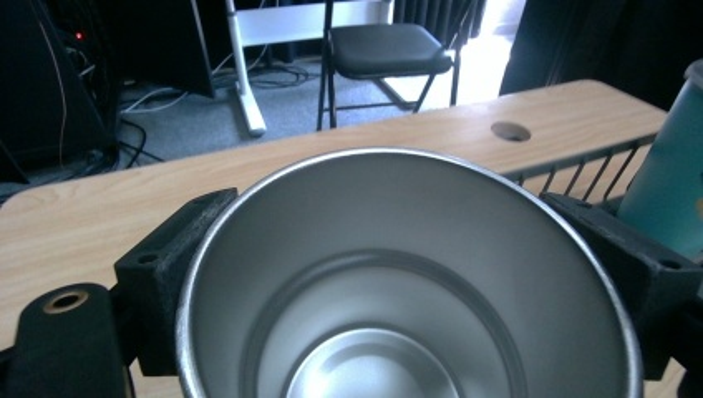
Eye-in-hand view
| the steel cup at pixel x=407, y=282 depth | 9 cm |
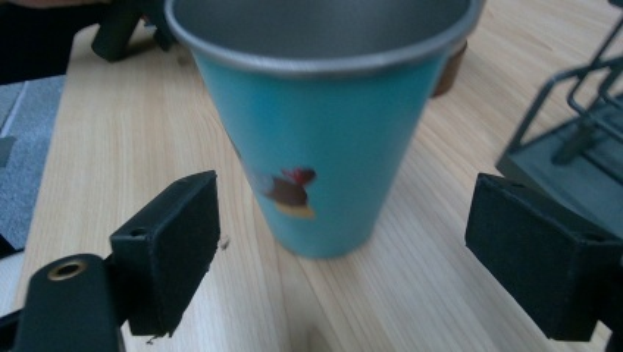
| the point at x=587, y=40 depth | 29 cm |
